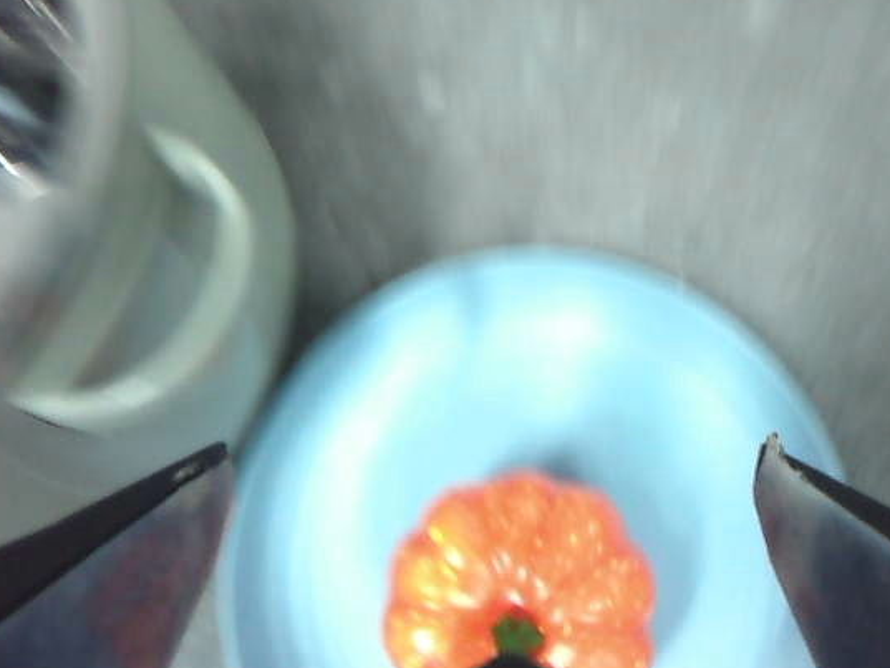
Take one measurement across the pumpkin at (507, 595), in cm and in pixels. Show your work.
Real span ≈ 7.3 cm
Endpoints: (390, 595), (653, 595)
Span in pixels = 653 − 390 = 263 px
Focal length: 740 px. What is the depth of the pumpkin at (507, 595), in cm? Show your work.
Depth = focal length × real span ÷ span in pixels = 740 × 7.3 ÷ 263 = 20.5 cm
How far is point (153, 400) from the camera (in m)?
0.170
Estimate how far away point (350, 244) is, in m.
0.309
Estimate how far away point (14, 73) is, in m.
0.284
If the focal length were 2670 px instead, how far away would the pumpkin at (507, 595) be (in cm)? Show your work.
Depth = focal length × real span ÷ span in pixels = 2670 × 7.3 ÷ 263 = 74.1 cm
